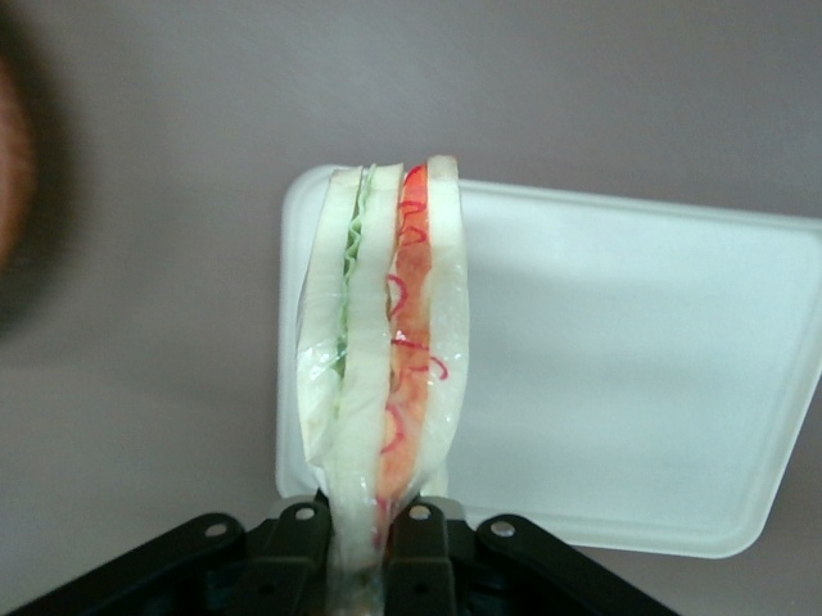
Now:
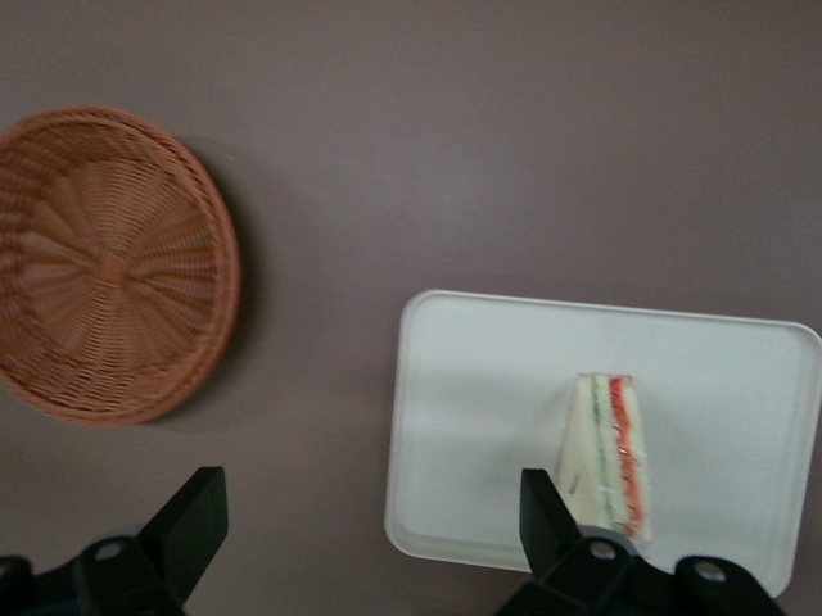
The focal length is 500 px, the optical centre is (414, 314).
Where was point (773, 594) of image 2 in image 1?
[739, 548]
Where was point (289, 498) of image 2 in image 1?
[151, 447]
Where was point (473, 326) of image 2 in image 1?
hidden
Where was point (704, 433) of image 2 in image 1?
[687, 367]
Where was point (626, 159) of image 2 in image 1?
out of view
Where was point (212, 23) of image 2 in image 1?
out of view
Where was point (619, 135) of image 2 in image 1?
out of view
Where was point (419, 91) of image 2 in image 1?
out of view
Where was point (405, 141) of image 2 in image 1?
out of view
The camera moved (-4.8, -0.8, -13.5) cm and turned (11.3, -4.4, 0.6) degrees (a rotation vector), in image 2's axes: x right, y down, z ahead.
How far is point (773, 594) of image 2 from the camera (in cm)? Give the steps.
Same point in image 1: (739, 548)
Lens distortion: small
Without the rotation = (739, 548) rotated by (-11.3, 4.4, -0.6) degrees = (848, 698)
Disparity in y = 698 - 594 = 104 px
Pixels from centre = 698 - 314 = 384 px
Depth = (focal length * move down - pixels from centre * move ahead) / disparity = (500 * (-0.8) - 384 * (-13.5)) / 104 = (-400 - (-5184)) / 104 = 4784 / 104 = 46.0 cm
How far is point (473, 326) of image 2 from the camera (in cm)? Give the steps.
Same point in image 1: hidden, so can't triangulate
Estimated depth: about 47.2 cm
